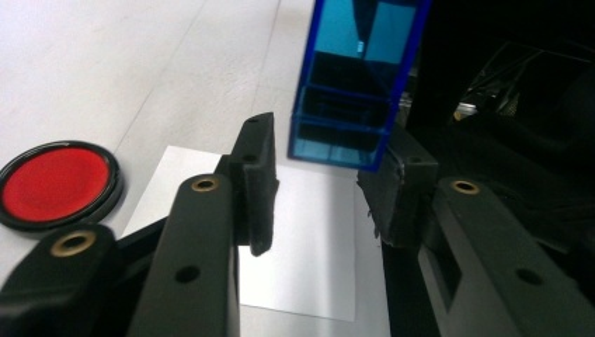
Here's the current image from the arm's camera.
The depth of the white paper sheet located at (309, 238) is 0.207 m.
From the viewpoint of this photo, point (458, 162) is 0.281 m away.
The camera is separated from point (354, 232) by 0.215 m.
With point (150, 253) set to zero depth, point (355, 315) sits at 0.108 m.
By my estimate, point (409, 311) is 0.190 m from the camera.
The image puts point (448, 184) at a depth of 0.077 m.
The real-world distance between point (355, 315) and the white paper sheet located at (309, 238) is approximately 0.055 m.
